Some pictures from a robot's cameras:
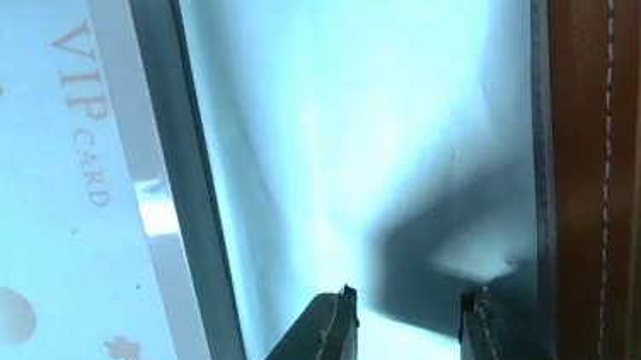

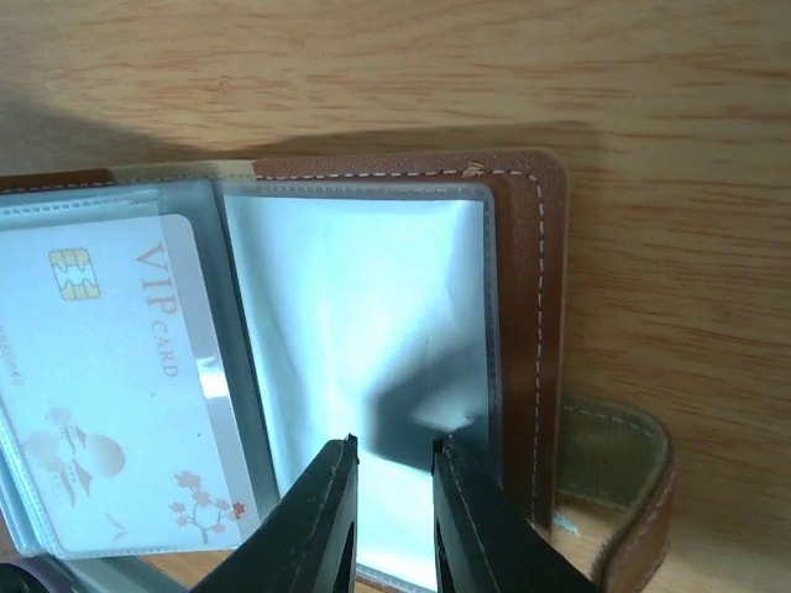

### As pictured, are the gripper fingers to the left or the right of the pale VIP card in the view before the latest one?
Right

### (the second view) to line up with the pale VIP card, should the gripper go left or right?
Left

